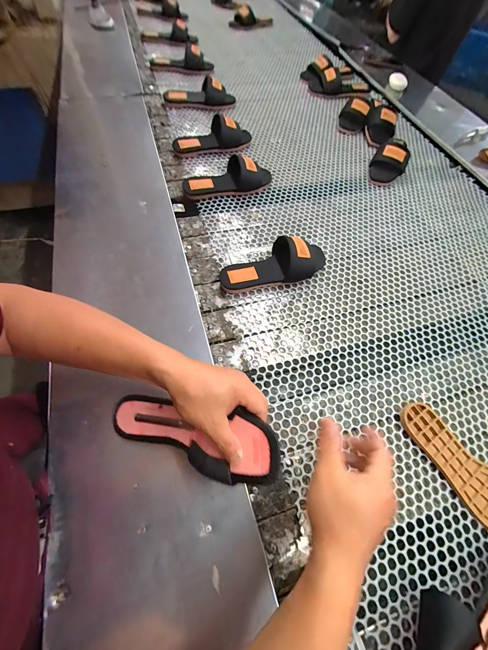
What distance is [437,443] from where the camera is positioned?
1.275 ft

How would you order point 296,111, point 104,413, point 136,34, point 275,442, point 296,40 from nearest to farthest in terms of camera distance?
point 275,442 < point 104,413 < point 296,111 < point 136,34 < point 296,40

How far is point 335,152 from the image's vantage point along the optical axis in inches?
29.79

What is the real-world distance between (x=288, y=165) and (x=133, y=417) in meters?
0.751

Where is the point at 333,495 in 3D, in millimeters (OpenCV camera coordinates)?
(84, 160, 235)

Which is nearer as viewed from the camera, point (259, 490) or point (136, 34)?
point (259, 490)

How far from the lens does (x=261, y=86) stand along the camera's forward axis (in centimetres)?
92.9

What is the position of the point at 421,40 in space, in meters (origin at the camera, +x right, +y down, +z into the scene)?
(0.720, -1.156, 1.021)

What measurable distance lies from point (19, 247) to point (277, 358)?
5.746 feet

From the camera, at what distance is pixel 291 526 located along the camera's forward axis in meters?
0.335

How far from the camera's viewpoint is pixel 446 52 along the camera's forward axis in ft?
3.421

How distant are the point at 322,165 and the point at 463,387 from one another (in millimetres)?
656

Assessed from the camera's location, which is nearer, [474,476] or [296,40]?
[474,476]

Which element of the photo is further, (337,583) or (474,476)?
(474,476)

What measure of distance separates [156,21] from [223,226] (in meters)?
1.105

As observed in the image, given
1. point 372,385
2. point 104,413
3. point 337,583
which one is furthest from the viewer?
point 372,385

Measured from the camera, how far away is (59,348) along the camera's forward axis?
28.2cm

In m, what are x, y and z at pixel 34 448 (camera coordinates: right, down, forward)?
(-0.259, 0.153, 0.310)

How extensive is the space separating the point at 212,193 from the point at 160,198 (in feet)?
0.429

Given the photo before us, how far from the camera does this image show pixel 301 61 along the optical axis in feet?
3.482

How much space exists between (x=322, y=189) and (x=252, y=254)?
30.7 centimetres

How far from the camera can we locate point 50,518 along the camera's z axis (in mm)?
289

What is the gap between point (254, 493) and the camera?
0.347 meters
